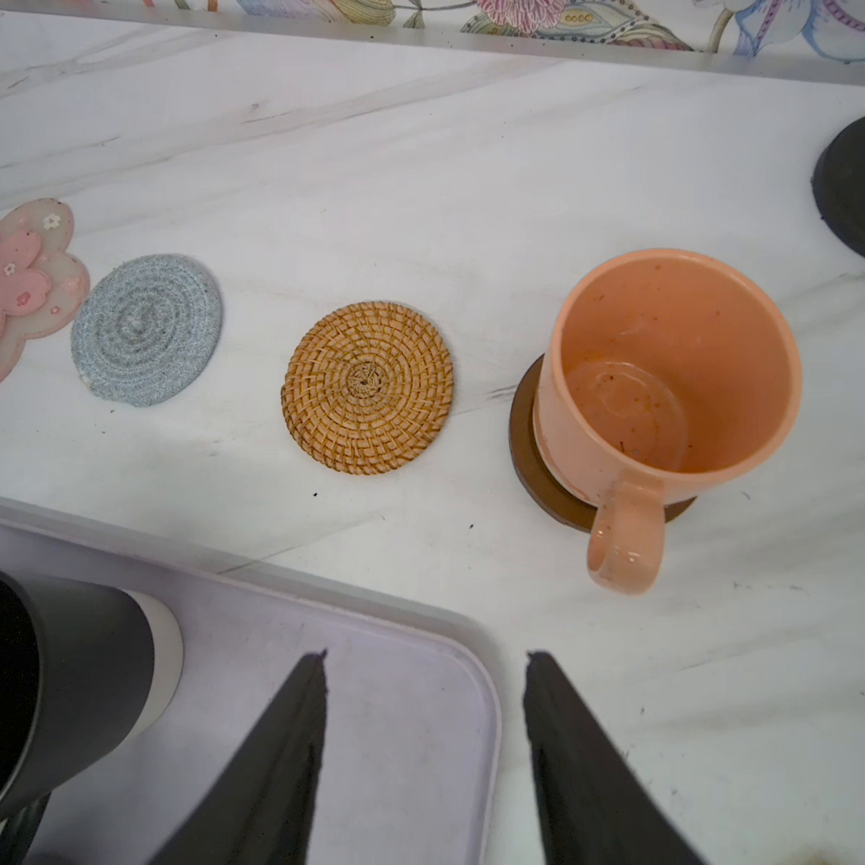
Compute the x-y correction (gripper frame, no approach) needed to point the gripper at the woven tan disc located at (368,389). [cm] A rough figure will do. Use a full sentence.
To center the woven tan disc located at (368,389) on the tool axis, the gripper moves 4 cm to the left and 3 cm down.

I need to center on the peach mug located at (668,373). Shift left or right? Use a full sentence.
Relative to the end effector, the peach mug located at (668,373) falls on the right.

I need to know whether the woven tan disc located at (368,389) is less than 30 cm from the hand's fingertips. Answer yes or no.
yes

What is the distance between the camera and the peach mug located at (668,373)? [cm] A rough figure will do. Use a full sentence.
Relative to the camera, the peach mug located at (668,373) sits at a depth of 25 cm.

